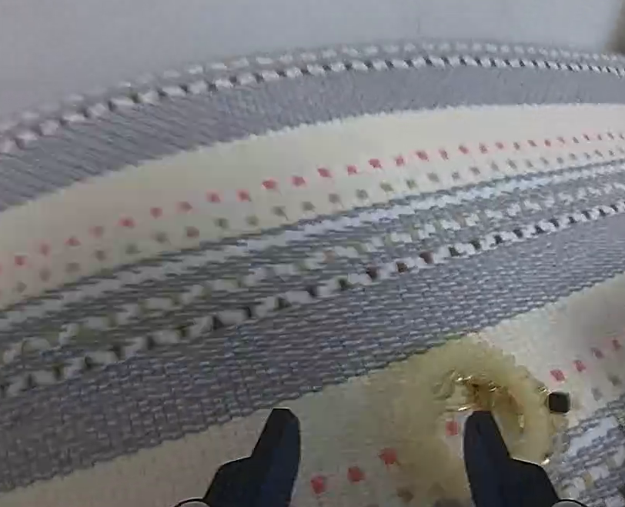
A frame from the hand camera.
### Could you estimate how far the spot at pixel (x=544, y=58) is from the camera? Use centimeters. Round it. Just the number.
30

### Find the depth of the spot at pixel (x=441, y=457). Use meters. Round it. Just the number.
0.15

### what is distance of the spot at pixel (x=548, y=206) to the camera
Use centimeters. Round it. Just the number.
22

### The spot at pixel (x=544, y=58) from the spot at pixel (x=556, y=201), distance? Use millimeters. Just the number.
145

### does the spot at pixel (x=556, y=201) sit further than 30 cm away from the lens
No

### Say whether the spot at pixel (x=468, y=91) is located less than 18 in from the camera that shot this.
Yes

